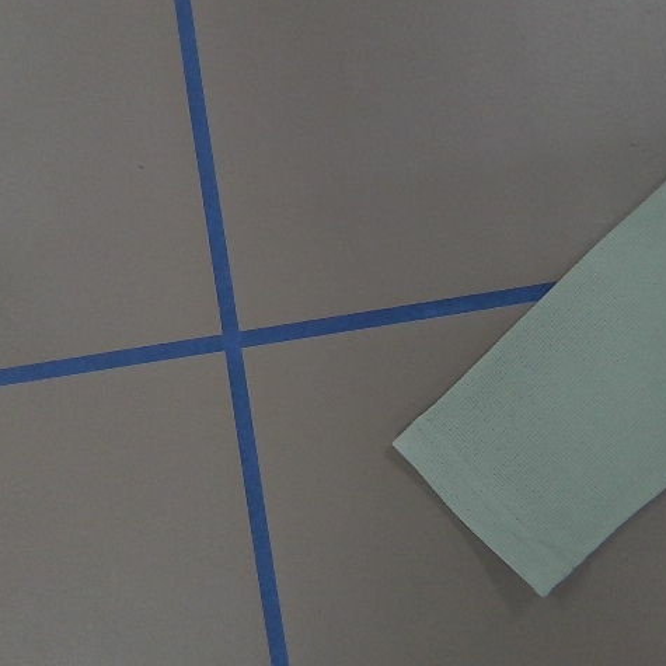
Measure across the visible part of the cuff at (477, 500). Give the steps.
Physical size ≈ 12.1 cm
Endpoints: (404, 432), (562, 579)
Size in the image = √((562 - 404)² + (579 - 432)²) = 216 px
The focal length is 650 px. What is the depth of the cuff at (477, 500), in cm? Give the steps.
Distance from the camera = focal length · physical size / size in the image = 650 · 12.1 / 216 = 36.4 cm
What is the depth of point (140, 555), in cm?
37.7
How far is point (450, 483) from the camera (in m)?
0.38
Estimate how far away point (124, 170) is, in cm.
39.4
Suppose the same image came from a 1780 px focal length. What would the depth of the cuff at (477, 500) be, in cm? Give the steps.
Distance from the camera = focal length · physical size / size in the image = 1780 · 12.1 / 216 = 99.7 cm
